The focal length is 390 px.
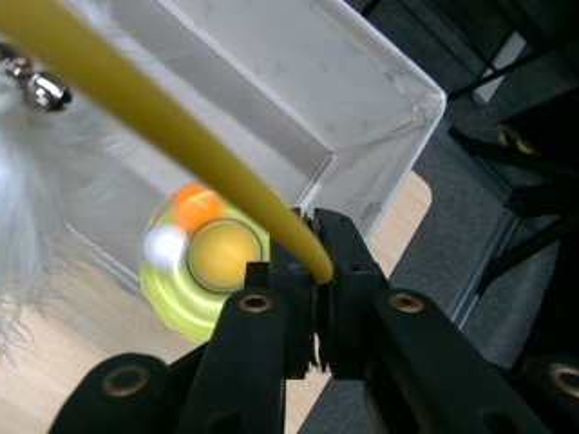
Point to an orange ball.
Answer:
[194, 203]

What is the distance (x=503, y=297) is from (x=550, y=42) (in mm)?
839

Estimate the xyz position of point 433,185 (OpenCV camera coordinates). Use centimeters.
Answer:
(48.7, -10.8, 135.6)

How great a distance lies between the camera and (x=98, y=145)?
0.414 m

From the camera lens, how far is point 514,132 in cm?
141.1

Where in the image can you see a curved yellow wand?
(163, 118)

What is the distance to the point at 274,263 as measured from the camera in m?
0.086

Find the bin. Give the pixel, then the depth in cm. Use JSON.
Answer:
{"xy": [342, 82], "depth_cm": 40.0}

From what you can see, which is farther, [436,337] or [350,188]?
[350,188]

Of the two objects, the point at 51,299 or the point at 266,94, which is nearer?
the point at 51,299

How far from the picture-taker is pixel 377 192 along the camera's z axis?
0.334 metres

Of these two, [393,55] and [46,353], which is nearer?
[393,55]

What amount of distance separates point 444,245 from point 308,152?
1.003 m

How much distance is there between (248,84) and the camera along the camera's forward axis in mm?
482

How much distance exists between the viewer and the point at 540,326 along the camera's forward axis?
138.8cm

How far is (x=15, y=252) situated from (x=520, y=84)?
170.4 centimetres

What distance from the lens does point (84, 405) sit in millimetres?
50

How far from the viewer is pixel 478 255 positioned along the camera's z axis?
139.8 centimetres

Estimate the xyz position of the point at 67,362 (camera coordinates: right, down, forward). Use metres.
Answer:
(-0.227, 0.149, 0.390)

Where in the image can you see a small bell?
[40,85]

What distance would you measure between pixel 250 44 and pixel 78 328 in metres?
0.359
